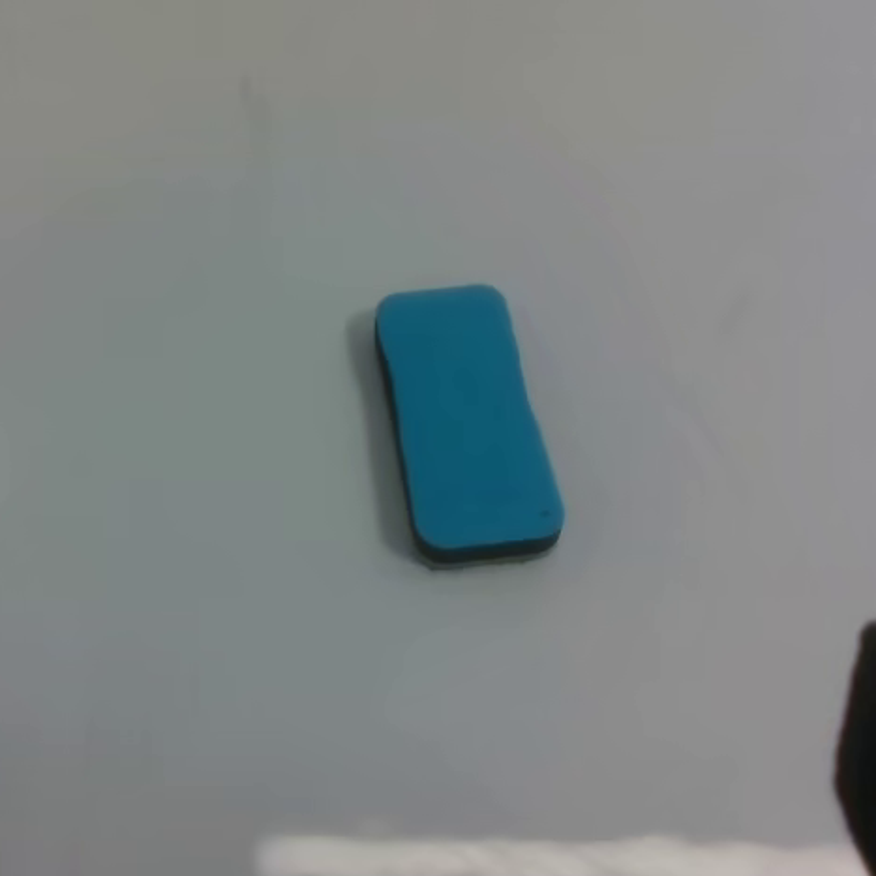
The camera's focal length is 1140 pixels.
Can you tell how far the eraser is from the camera? Roughly is fine. Tell me briefly. -> Roughly 38 cm from the viewpoint.
Is the eraser more than 10 cm wide, edge to edge? -> nope
